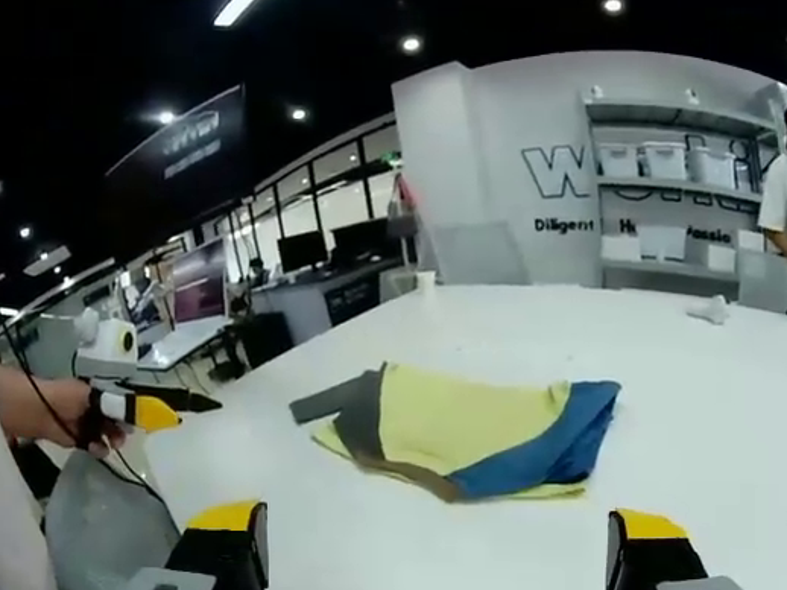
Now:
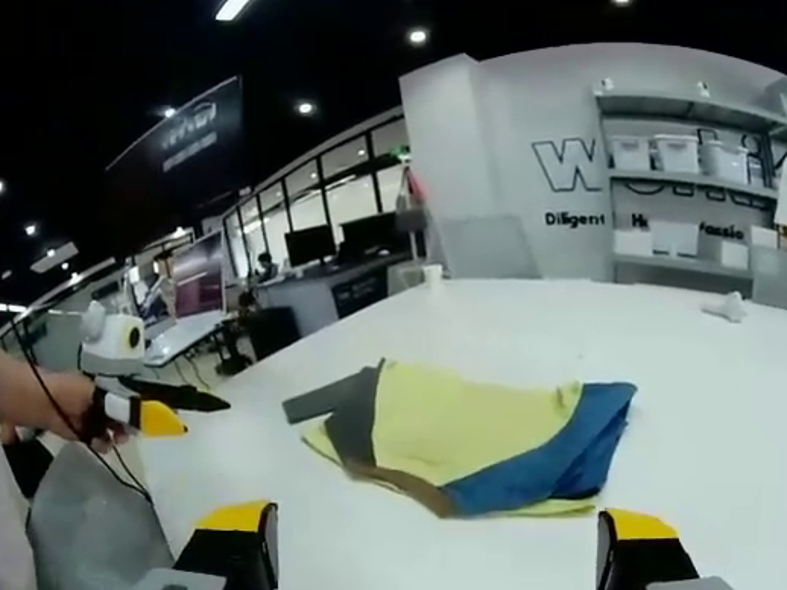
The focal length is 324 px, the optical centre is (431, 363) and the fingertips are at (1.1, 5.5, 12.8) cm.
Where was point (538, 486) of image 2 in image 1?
[533, 473]
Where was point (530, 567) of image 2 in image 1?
[530, 544]
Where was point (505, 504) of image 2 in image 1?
[504, 488]
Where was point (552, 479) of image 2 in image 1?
[545, 467]
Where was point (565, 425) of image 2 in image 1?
[557, 419]
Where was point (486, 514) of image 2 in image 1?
[488, 498]
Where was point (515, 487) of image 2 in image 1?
[514, 474]
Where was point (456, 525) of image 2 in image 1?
[461, 509]
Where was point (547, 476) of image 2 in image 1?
[541, 464]
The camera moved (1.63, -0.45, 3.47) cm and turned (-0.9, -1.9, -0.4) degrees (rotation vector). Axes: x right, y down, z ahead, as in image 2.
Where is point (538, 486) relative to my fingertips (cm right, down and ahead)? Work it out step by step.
In image 1: (533, 473)
Lens distortion: too large to triangulate
Estimated depth ≈ 27.4 cm
Right of the camera ≈ 9.9 cm
Down from the camera ≈ 11.4 cm
Offset = (right, down, depth) − fingertips = (9.9, 11.4, 27.4) − (1.1, 5.5, 12.8) = (8.8, 5.9, 14.6) cm
Between the fingers? no
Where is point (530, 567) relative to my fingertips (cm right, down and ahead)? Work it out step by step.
In image 1: (530, 544)
Lens distortion: too large to triangulate
Estimated depth ≈ 20.9 cm
Right of the camera ≈ 7.8 cm
Down from the camera ≈ 16.0 cm
Offset = (right, down, depth) − fingertips = (7.8, 16.0, 20.9) − (1.1, 5.5, 12.8) = (6.7, 10.5, 8.1) cm
Between the fingers? no
